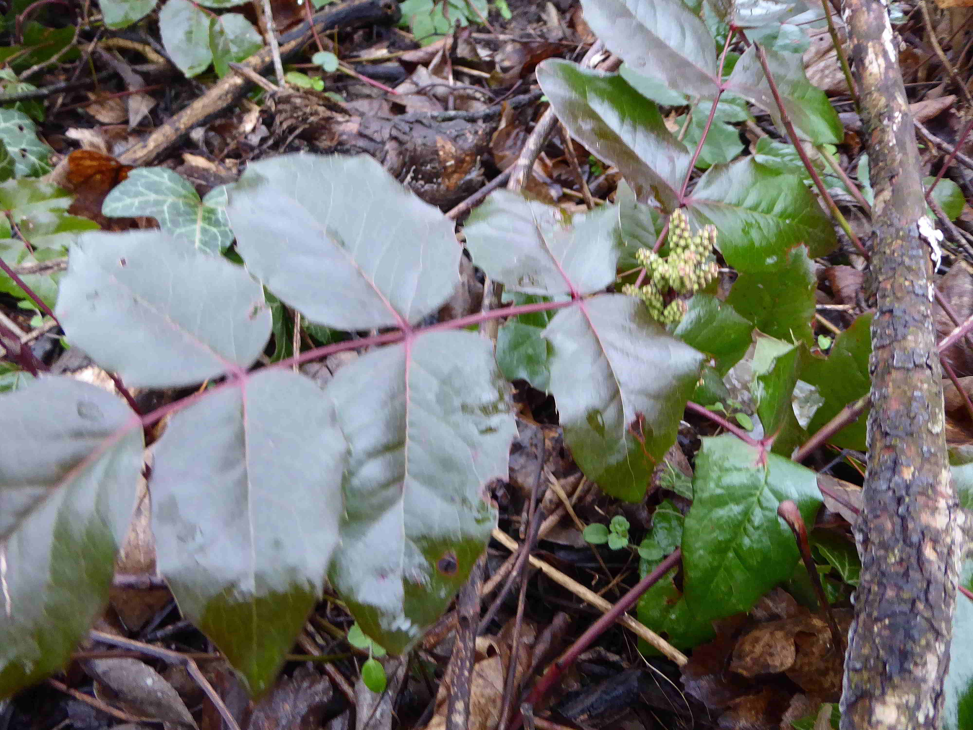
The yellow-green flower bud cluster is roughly 2.7 centimeters across.
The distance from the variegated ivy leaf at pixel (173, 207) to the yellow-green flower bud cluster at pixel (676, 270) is 20.6 centimeters.
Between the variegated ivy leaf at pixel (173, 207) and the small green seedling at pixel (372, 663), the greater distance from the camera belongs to the variegated ivy leaf.
